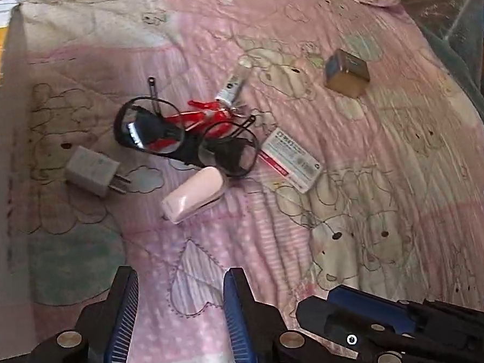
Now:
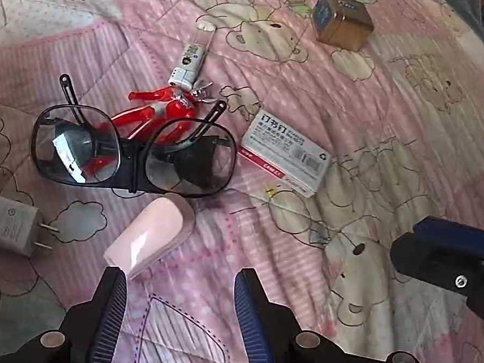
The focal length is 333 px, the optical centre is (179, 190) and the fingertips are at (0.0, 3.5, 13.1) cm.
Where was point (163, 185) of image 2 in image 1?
[207, 164]
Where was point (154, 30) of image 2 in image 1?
[208, 59]
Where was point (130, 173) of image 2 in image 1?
[186, 152]
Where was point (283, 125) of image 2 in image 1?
[291, 141]
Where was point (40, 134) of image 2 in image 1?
[127, 114]
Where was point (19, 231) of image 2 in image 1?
[104, 175]
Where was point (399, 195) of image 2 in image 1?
[373, 207]
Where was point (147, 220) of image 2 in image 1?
[191, 184]
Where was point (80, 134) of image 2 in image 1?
[153, 121]
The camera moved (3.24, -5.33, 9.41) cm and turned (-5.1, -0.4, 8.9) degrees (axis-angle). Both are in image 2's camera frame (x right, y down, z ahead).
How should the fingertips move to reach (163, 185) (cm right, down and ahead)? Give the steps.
In image 1: (207, 164)
Lens distortion: small
With the camera's turn undone = (207, 164) rotated by (5.1, 0.4, -8.9) degrees = (203, 130)
Shift in y = 130 - 185 = -55 px
Pixels from centre = 130 - 190 = -60 px
Depth = (focal length * move down - pixels from centre * move ahead) / shift = (333 * (-5.33) - (-60) * 9.41) / (-55) = (-1774.89 - (-564.6)) / (-55) = -1210.29 / (-55) = 22.0 cm
Right of the camera = (x - centre x) * depth / focal length = (163 - 179) * 22.0 / 333 = -1.1 cm
Down from the camera = (y - centre y) * depth / focal length = (185 - 190) * 22.0 / 333 = -0.3 cm
From the fingertips = (right, down, depth) - fingertips = (-1.1, -0.3, 22.0) - (0.0, 3.5, 13.1) = (-1.1, -3.8, 8.9) cm
Would the fingertips close on that exact spot? no
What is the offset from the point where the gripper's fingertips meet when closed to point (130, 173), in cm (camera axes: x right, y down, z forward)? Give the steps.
In image 1: (186, 152)
Lens distortion: small
With the camera's turn undone = (186, 152) rotated by (5.1, 0.4, -8.9) degrees = (180, 121)
Shift in y = 121 - 173 = -52 px
Pixels from centre = 121 - 190 = -69 px
Depth = (focal length * move down - pixels from centre * move ahead) / shift = (333 * (-5.33) - (-69) * 9.41) / (-52) = (-1774.89 - (-649.29)) / (-52) = -1125.6 / (-52) = 21.6 cm
Right of the camera = (x - centre x) * depth / focal length = (130 - 179) * 21.6 / 333 = -3.2 cm
Down from the camera = (y - centre y) * depth / focal length = (173 - 190) * 21.6 / 333 = -1.1 cm
From the fingertips = (right, down, depth) - fingertips = (-3.2, -1.1, 21.6) - (0.0, 3.5, 13.1) = (-3.2, -4.6, 8.5) cm
Would the fingertips close on that exact spot? no
